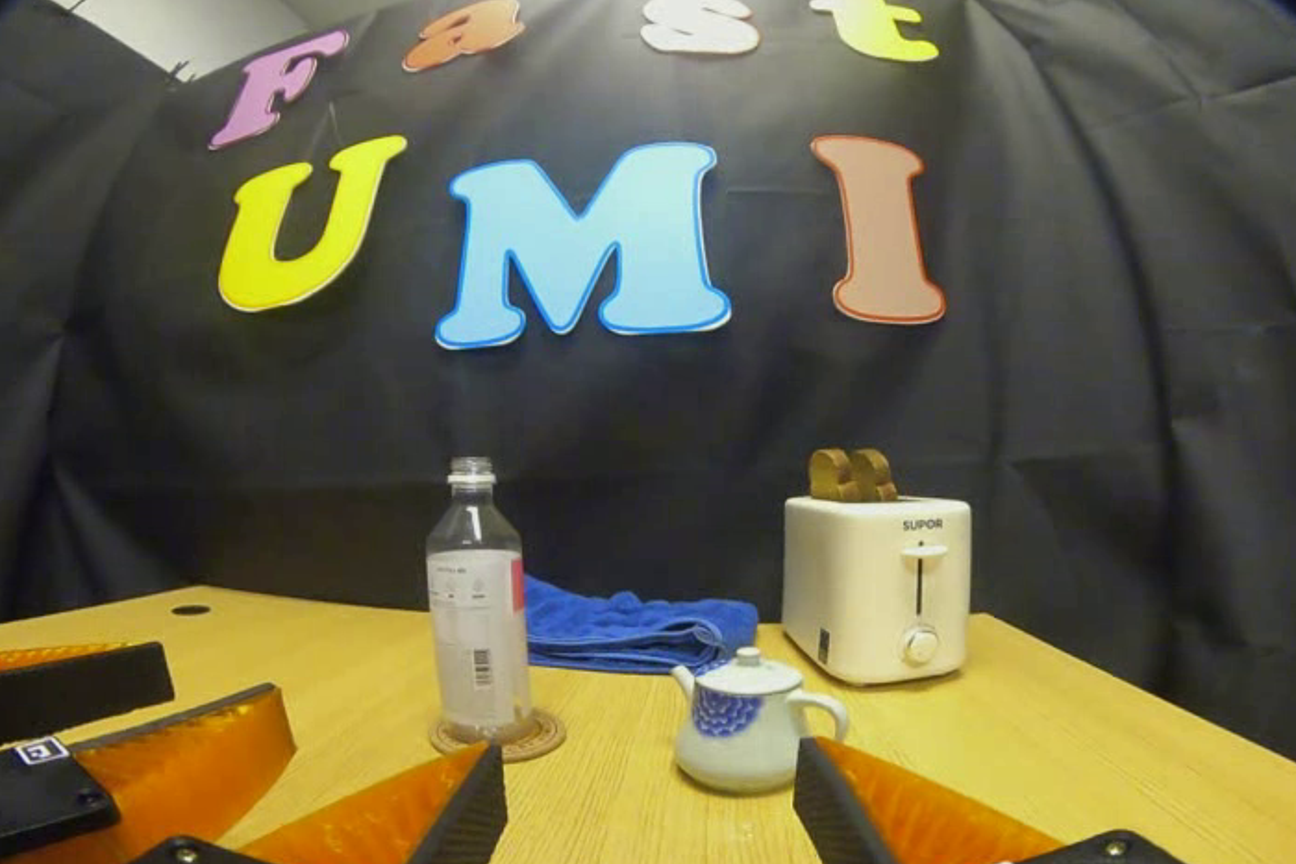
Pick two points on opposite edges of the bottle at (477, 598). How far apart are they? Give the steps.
True size ~ 5.5 cm
Opposite edges: (430, 602), (523, 596)
Size in pixels = sqrt((523 - 430)**2 + (602 - 596)**2) = 93 px
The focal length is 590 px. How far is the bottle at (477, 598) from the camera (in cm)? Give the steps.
Distance from the camera = focal length * true size / size in pixels = 590 * 5.5 / 93 = 34.9 cm
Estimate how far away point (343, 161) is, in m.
0.654
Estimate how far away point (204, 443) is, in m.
0.682
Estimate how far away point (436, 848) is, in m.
0.089
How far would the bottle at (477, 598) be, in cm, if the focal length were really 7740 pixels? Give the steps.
Distance from the camera = focal length * true size / size in pixels = 7740 * 5.5 / 93 = 457.7 cm
